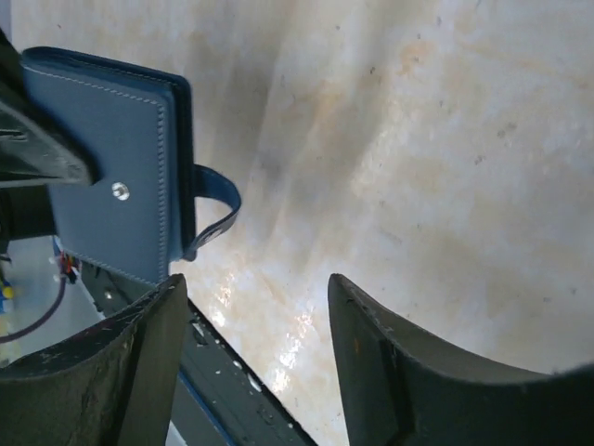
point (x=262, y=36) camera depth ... 8.6 in
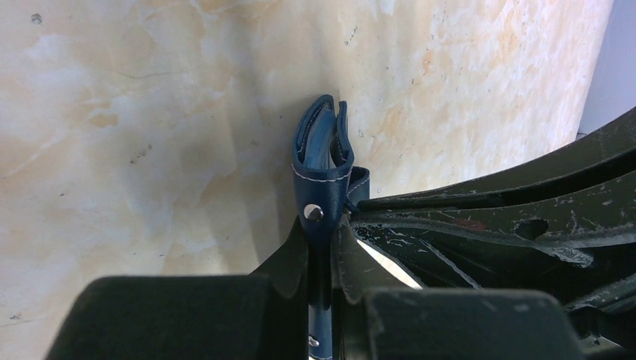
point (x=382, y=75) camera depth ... 7.3 in
